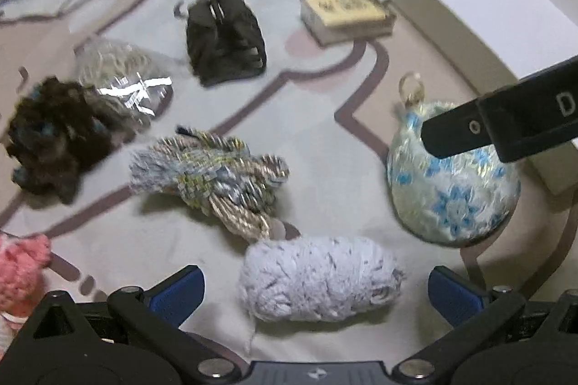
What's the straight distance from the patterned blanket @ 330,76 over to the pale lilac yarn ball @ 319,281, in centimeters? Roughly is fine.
Approximately 17 cm.
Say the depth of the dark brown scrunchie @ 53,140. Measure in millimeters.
Approximately 176 mm.
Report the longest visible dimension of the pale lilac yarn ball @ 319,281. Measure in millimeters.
Approximately 81 mm.
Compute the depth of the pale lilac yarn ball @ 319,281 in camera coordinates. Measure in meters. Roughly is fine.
Approximately 0.15 m.
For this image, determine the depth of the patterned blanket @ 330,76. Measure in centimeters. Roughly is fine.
Approximately 26 cm.
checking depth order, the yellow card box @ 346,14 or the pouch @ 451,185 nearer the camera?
The pouch.
